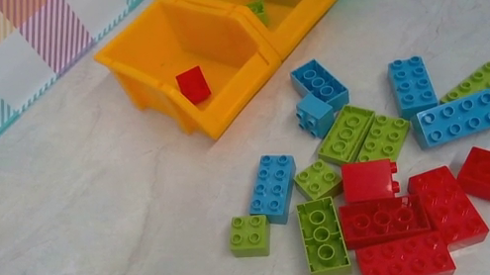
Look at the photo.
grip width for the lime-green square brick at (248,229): 3.4 cm.
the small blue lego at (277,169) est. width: 3.4 cm.
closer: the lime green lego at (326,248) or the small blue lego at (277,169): The lime green lego.
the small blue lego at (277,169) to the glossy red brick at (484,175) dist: 16.6 cm.
